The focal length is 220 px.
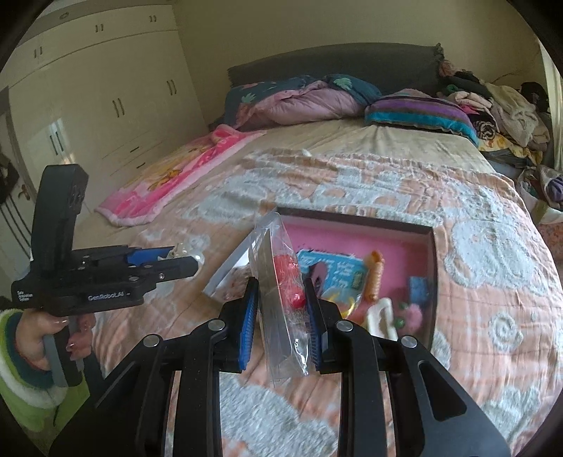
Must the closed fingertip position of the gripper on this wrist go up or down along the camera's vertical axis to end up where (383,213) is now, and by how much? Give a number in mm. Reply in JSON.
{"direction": "up", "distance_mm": 70}

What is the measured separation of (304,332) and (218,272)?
0.780 ft

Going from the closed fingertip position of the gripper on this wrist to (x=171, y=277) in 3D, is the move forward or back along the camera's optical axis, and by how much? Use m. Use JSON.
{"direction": "forward", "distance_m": 0.033}

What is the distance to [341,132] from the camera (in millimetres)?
912

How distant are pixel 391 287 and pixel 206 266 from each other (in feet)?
1.041

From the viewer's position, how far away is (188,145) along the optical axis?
145.3cm

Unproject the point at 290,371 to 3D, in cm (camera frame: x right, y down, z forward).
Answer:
(0.5, 7.4, 9.7)

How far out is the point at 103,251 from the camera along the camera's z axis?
169mm

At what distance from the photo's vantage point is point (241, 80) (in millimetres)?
1886

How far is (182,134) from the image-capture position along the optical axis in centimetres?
236.4

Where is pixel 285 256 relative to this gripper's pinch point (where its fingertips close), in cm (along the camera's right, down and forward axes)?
(0.2, -2.1, 0.6)

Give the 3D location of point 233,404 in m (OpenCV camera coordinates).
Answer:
(-0.055, 0.206, 0.190)

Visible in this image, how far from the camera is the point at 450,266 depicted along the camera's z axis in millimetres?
261

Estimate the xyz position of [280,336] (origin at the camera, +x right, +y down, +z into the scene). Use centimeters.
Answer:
(0.1, 5.7, 10.7)

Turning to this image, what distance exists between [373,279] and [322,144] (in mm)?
683

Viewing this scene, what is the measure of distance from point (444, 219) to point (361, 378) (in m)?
0.434

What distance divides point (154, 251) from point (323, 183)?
440 millimetres

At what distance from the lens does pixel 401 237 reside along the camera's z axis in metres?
0.326

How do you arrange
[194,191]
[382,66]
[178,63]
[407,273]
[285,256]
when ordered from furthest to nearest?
[178,63], [382,66], [194,191], [407,273], [285,256]

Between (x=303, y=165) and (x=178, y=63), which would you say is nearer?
(x=303, y=165)

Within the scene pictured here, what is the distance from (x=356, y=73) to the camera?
4.616ft

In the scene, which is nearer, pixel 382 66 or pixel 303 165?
pixel 303 165

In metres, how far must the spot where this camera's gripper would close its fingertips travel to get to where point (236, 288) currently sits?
0.179

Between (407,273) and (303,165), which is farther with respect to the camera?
(303,165)

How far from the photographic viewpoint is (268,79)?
177.4 cm

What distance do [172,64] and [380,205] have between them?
2.973 metres

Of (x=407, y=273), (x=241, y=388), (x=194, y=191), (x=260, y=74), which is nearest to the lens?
(x=241, y=388)
